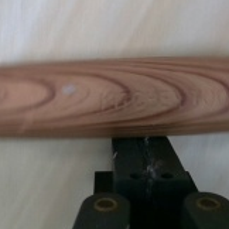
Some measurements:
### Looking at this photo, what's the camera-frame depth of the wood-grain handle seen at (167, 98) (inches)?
4.7 inches

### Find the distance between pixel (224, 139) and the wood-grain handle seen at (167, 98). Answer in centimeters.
5.6 centimeters

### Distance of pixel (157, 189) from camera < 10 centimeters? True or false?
true

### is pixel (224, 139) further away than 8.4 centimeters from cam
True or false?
true

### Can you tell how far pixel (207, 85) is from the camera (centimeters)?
12.8 centimeters

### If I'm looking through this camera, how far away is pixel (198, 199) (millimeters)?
74 millimeters

